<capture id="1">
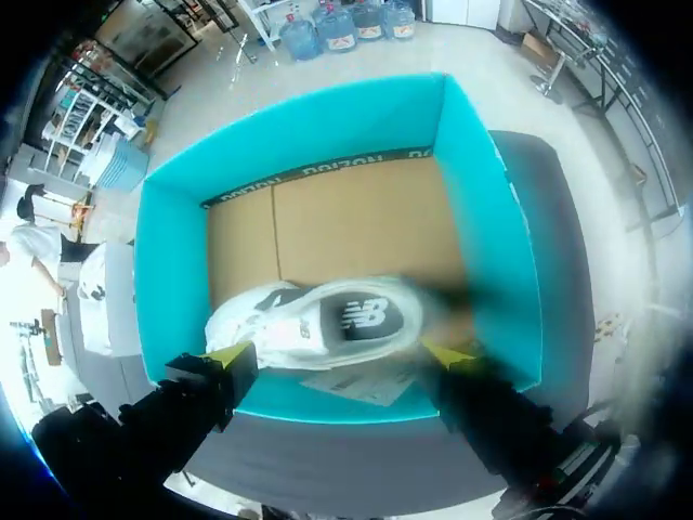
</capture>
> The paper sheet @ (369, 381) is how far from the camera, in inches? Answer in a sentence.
From the lens, the paper sheet @ (369, 381) is about 7.8 in away.
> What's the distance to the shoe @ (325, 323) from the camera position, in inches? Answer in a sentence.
The distance between the lens and the shoe @ (325, 323) is 8.3 in.
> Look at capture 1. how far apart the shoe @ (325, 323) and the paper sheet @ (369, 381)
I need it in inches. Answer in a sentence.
The real-world distance between the shoe @ (325, 323) and the paper sheet @ (369, 381) is approximately 2.9 in.
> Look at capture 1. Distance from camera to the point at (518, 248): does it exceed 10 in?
no
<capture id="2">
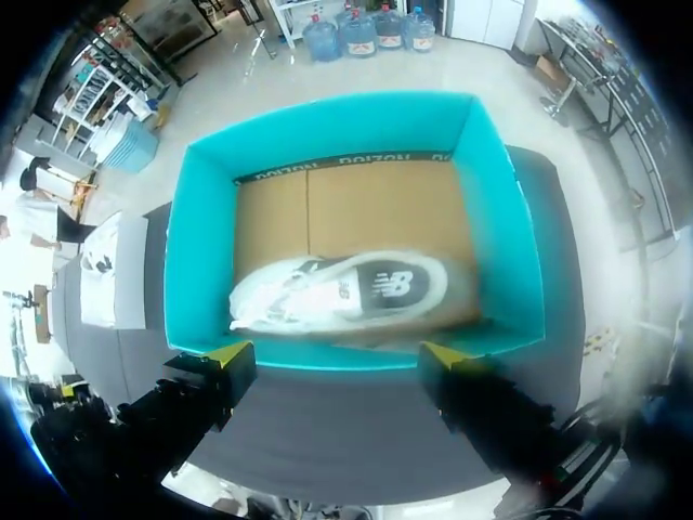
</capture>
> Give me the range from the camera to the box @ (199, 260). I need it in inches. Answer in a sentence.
The box @ (199, 260) has a depth from the camera of 11.1 in.
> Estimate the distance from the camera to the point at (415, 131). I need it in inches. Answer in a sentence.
By my estimate, the point at (415, 131) is 10.7 in from the camera.
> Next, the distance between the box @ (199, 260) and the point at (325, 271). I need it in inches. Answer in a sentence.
The vector from the box @ (199, 260) to the point at (325, 271) has a length of 7.3 in.
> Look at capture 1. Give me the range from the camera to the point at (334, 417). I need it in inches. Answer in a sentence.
From the lens, the point at (334, 417) is about 5.6 in away.
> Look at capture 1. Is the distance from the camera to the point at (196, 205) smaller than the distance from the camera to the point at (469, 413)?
no
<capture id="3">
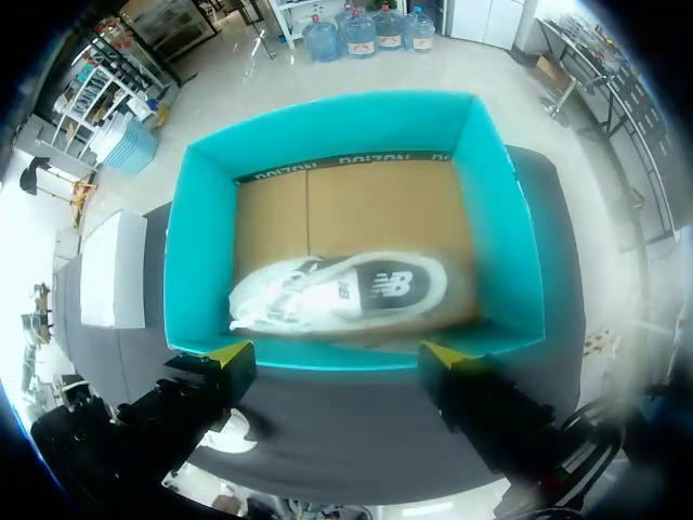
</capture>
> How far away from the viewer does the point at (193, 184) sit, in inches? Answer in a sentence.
The point at (193, 184) appears at a camera distance of 10.4 in.
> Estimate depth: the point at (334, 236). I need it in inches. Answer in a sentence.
The camera is separated from the point at (334, 236) by 13.6 in.
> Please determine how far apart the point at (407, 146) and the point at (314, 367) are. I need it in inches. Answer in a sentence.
In the real scene, the point at (407, 146) and the point at (314, 367) are separated by 12.7 in, point to point.
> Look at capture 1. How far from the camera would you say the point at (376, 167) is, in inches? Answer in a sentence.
Measured from the camera, the point at (376, 167) is 11.9 in away.
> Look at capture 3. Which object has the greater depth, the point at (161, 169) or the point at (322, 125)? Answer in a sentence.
Of the point at (161, 169) and the point at (322, 125), the one sitting further away is the point at (161, 169).
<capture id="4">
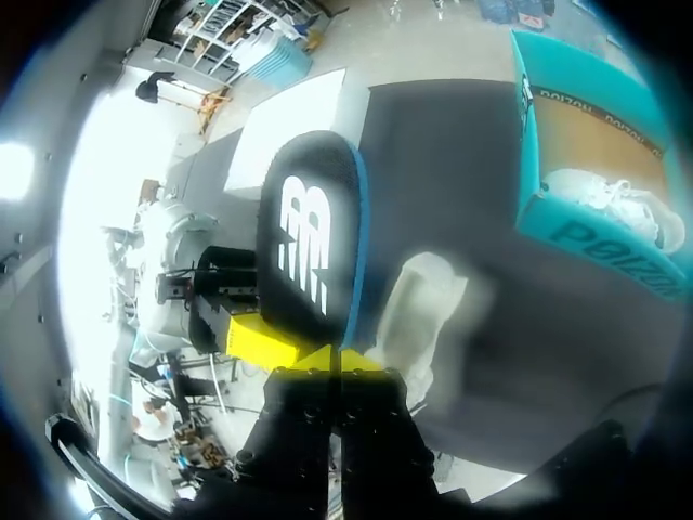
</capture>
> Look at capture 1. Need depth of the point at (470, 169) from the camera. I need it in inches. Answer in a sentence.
From where the picture was taken, the point at (470, 169) is about 7.4 in away.
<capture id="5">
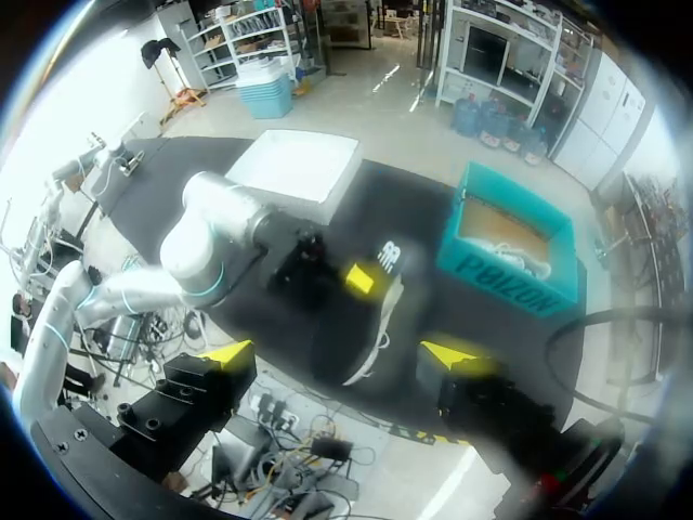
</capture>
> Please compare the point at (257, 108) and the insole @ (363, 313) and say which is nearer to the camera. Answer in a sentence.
Between the point at (257, 108) and the insole @ (363, 313), the one that comes first in depth is the insole @ (363, 313).
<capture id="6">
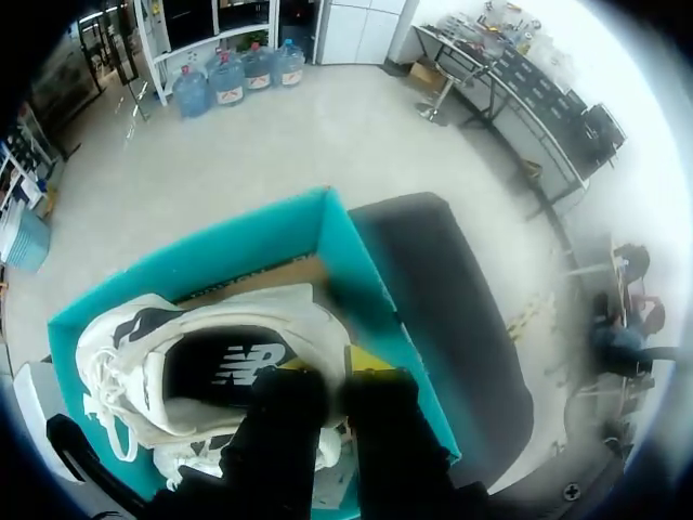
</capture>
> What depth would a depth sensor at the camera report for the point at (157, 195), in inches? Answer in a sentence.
The z-distance from the camera to the point at (157, 195) is 43.8 in.
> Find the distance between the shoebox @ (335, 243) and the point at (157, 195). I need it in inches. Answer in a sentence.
Measured point to point, the shoebox @ (335, 243) and the point at (157, 195) are 61.0 in apart.
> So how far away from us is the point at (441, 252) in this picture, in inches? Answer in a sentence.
The camera sees the point at (441, 252) at a depth of 14.7 in.
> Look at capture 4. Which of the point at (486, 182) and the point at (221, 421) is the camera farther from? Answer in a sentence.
From the camera's viewpoint, the farther of the point at (486, 182) and the point at (221, 421) is the point at (221, 421).
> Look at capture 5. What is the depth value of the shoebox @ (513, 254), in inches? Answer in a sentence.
The image puts the shoebox @ (513, 254) at a depth of 18.0 in.
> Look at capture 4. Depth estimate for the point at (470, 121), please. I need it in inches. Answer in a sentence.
The image puts the point at (470, 121) at a depth of 11.7 in.
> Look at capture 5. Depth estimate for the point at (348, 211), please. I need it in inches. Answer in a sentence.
Along the camera's viewing axis, the point at (348, 211) is 25.9 in out.
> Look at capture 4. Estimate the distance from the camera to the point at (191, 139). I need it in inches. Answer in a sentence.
The range from the camera to the point at (191, 139) is 129.7 in.
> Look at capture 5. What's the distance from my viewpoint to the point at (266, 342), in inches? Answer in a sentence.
The camera depth at the point at (266, 342) is 20.8 in.
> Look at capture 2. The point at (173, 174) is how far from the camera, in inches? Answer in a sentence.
Seen from the camera, the point at (173, 174) lies at a depth of 60.2 in.
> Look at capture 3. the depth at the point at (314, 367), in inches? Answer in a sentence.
The camera depth at the point at (314, 367) is 6.8 in.
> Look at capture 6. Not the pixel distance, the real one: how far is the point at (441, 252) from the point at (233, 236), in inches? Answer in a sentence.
The estimated distance from the point at (233, 236) to the point at (441, 252) is 13.0 in.
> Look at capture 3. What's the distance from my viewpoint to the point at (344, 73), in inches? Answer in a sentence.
The camera depth at the point at (344, 73) is 53.3 in.
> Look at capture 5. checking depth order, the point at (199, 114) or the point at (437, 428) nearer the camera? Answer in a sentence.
Of the point at (199, 114) and the point at (437, 428), nearest the camera position is the point at (437, 428).
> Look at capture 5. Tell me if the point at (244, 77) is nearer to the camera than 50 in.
no
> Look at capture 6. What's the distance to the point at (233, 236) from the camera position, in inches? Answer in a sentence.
The point at (233, 236) sits 7.3 in from the camera.
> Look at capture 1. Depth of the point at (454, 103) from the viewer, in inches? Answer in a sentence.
Looking through the camera, the point at (454, 103) is about 6.4 in away.
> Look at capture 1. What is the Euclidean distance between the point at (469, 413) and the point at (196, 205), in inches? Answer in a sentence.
A string stretched from the point at (469, 413) to the point at (196, 205) would measure 16.6 in.
